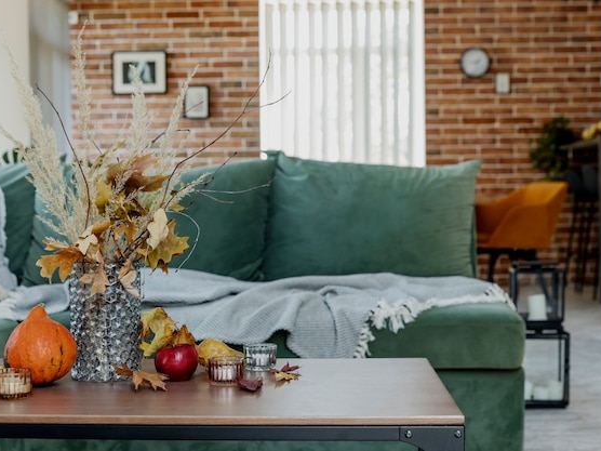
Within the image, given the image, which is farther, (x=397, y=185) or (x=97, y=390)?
(x=397, y=185)

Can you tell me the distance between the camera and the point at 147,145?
1.67 meters

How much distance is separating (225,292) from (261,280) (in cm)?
39

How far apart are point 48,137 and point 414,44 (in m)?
6.16

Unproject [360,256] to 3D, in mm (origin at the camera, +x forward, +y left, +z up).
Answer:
(2918, -207, -108)

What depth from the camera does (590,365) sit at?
3930 mm

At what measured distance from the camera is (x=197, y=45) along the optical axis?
7154 millimetres

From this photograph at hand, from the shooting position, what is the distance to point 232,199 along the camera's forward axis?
2942 millimetres

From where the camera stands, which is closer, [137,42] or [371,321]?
[371,321]

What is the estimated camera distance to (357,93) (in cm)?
734

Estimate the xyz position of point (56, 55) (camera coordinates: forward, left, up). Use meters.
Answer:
(6.71, 1.94, 1.35)

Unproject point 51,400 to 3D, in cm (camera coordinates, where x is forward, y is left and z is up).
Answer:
(134, 40, -28)

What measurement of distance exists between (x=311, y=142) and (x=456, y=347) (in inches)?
205

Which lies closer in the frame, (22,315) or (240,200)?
(22,315)

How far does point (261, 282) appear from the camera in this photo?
288cm

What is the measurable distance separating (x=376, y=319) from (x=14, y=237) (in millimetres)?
1393

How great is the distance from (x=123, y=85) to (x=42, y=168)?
563 centimetres

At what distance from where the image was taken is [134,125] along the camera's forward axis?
4.94 feet

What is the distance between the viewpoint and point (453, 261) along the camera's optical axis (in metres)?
2.94

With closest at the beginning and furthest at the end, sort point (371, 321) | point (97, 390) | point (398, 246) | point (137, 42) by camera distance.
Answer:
1. point (97, 390)
2. point (371, 321)
3. point (398, 246)
4. point (137, 42)

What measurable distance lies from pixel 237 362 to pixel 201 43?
598 centimetres

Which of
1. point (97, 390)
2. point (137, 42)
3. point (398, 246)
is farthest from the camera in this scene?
point (137, 42)

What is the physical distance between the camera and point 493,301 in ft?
8.30
